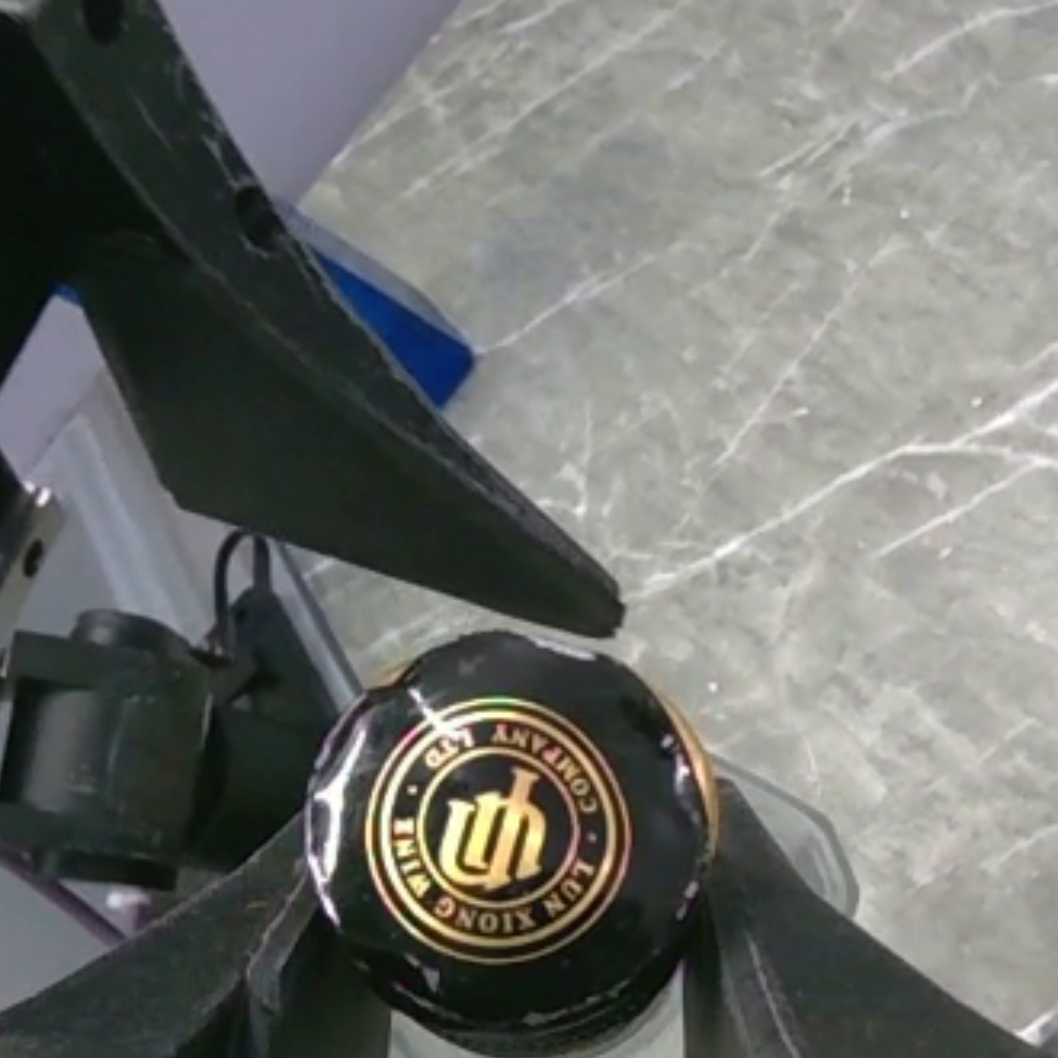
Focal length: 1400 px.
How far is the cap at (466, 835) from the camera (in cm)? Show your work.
Physical span ≈ 3.2 cm
Edge pixels: (308, 796), (700, 894)
Apparent span = √((700 − 308)² + (894 − 796)²) = 404 px
Depth = focal length × physical span / apparent span = 1400 × 3.2 / 404 = 11.1 cm
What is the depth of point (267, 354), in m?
0.180
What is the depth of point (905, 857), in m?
0.416
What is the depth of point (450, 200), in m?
0.611
